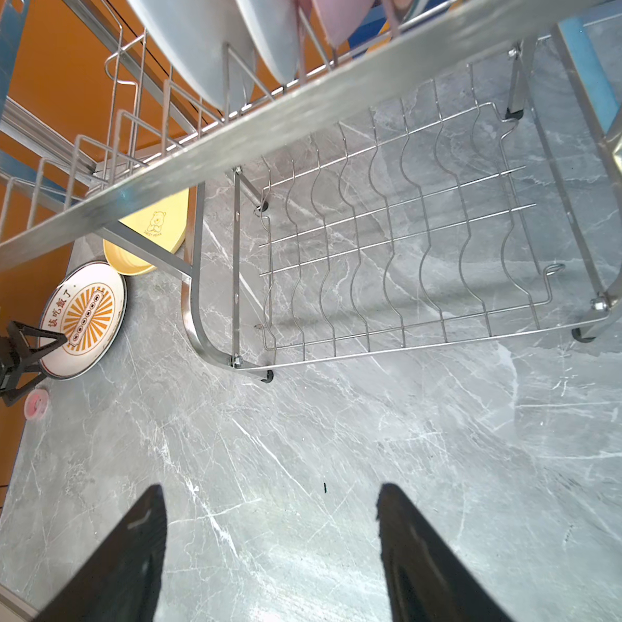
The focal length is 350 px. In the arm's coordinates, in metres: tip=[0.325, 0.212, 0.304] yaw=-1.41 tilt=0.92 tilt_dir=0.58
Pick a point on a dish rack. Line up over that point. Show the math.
Dish rack: pixel (378, 250)
Spot straight below the gripper: (412, 454)
Error right in the picture ≈ -0.009 m
Error up in the picture ≈ 0.207 m
Picture right, in the arm's axes = (cos(yaw), sin(yaw)) = (cos(-1.41), sin(-1.41)) = (0.160, -0.987)
Picture up, in the arm's axes = (-sin(yaw), cos(yaw)) = (0.987, 0.160)
Move = error right × picture right + error up × picture up = -0.009 × (0.160, -0.987) + 0.207 × (0.987, 0.160) = (0.203, 0.042) m
Target = tip + move = (0.325, 0.212) + (0.203, 0.042) = (0.528, 0.254) m
Length of the move = √(0.203² + 0.042²) = 0.207 m
Lined up before the move (within 0.02 m)? 0.207 ≥ 0.02, so no
